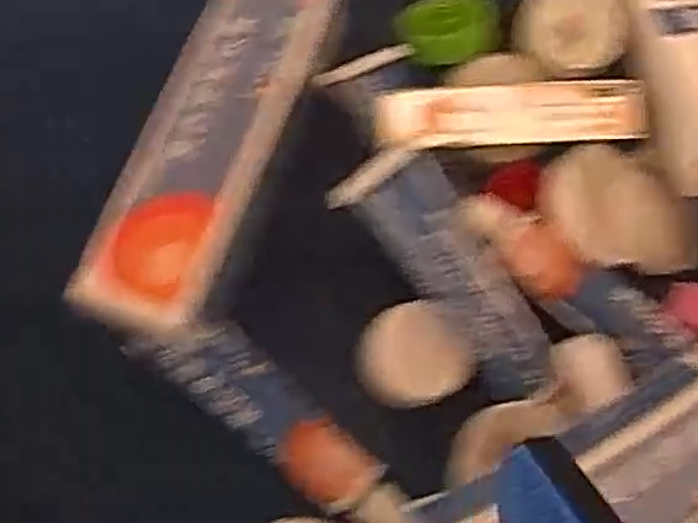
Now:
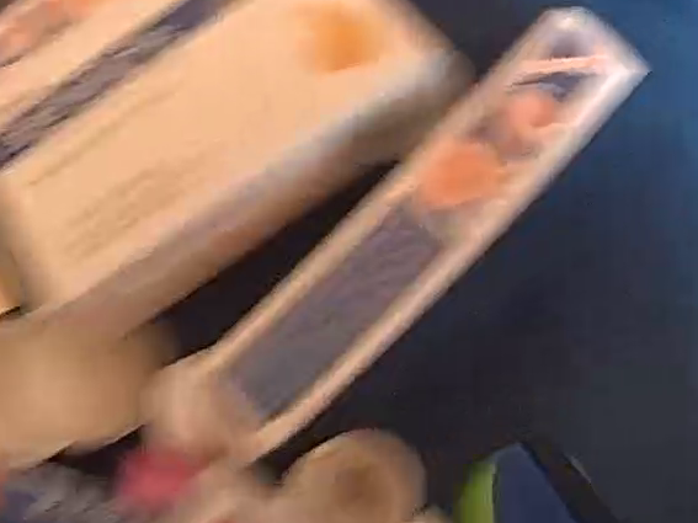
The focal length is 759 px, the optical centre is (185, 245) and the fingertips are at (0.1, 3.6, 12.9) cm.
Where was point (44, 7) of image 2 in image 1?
out of view
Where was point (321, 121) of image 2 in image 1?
out of view
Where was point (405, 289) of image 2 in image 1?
out of view
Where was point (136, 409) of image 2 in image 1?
[693, 253]
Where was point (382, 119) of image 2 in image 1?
out of view
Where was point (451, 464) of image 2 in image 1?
out of view
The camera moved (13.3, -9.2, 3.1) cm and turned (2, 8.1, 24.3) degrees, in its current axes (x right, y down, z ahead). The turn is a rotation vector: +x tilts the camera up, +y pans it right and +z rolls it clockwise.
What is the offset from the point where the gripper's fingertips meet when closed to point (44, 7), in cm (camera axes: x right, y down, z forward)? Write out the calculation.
Match in image 1: out of view, so can't triangulate
Depth ~ 19.9 cm
Right of the camera ~ -3.9 cm
Down from the camera ~ -6.5 cm
From the fingertips = (right, down, depth) - fingertips = (-3.9, -6.5, 19.9) - (0.1, 3.6, 12.9) = (-4.0, -10.1, 7.0) cm
Would the fingertips close on that exact spot? no
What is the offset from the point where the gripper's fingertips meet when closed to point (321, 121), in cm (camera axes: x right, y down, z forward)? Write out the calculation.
Match in image 1: out of view, so can't triangulate
Depth ~ 16.5 cm
Right of the camera = (x - centre x) * depth / focal length = (321 - 185) * 16.5 / 759 = 3.0 cm
Down from the camera = (y - centre y) * depth / focal length = (121 - 245) * 16.5 / 759 = -2.7 cm
From the fingertips = (right, down, depth) - fingertips = (3.0, -2.7, 16.5) - (0.1, 3.6, 12.9) = (2.9, -6.3, 3.6) cm
Would the fingertips close on that exact spot? no
